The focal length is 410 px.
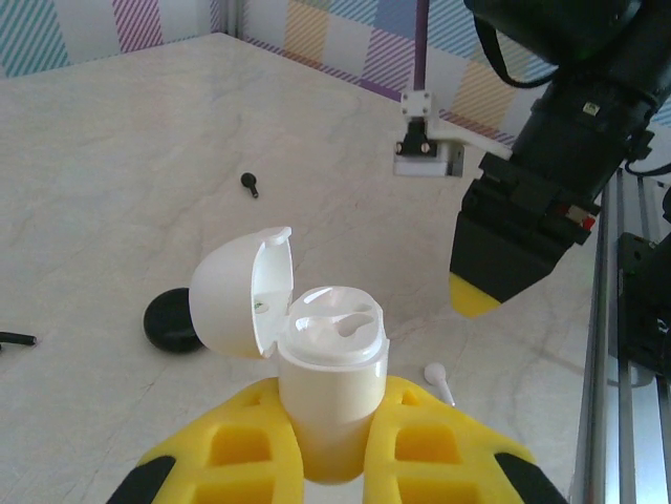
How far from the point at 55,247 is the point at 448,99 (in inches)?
24.83

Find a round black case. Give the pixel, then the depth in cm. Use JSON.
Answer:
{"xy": [173, 320], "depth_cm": 27.1}

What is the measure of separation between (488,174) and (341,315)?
181 millimetres

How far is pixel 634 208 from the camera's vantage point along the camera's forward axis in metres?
0.544

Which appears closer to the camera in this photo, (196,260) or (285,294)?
(285,294)

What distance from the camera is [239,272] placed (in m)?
0.074

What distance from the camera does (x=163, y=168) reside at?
0.427 metres

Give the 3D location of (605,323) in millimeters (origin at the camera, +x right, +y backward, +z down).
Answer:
(251, -370, 64)

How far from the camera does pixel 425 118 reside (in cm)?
25.2

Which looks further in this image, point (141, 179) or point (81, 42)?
point (81, 42)

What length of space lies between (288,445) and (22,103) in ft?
1.882

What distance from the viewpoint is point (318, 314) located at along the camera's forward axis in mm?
82

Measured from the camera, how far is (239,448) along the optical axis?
6.9 centimetres

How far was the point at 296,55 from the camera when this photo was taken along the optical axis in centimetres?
80.8

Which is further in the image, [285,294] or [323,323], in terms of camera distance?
[285,294]

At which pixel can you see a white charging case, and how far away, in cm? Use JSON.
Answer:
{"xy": [327, 368], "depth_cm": 6.8}

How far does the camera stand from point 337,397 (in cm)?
6.9

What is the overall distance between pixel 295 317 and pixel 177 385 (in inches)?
8.40

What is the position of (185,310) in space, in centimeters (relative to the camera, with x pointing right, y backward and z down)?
(-9.8, -27.9, 3.9)
